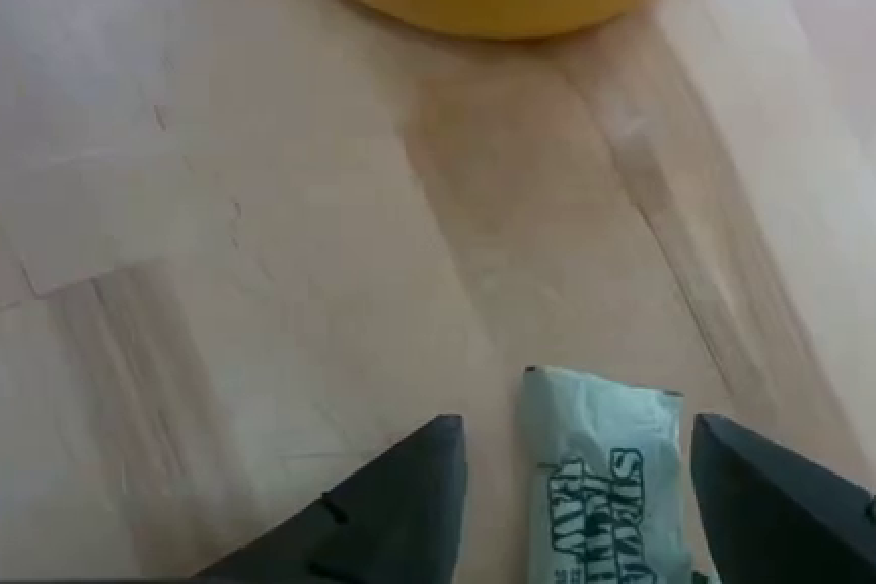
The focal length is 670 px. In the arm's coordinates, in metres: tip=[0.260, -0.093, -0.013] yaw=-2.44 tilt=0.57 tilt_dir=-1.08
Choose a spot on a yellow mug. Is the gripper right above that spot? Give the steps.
Yellow mug: pixel (495, 7)
Going straight down, the gripper lands at: (593, 449)
Error right in the image ~ -0.018 m
Error up in the image ~ 0.073 m
Image right, in the arm's axes = (cos(yaw), sin(yaw)) = (cos(-2.44), sin(-2.44)) = (-0.764, -0.645)
Image up, in the arm's axes = (-sin(yaw), cos(yaw)) = (0.645, -0.764)
Move = error right * image right + error up * image up = -0.018 * (-0.764, -0.645) + 0.073 * (0.645, -0.764) = (0.061, -0.044) m
New position = tip + move = (0.260, -0.093) + (0.061, -0.044) = (0.321, -0.137) m
Length of the move = sqrt(0.061**2 + (-0.044)**2) = 0.075 m
Lined up (within 0.02 m)? 0.075 >= 0.02, so no
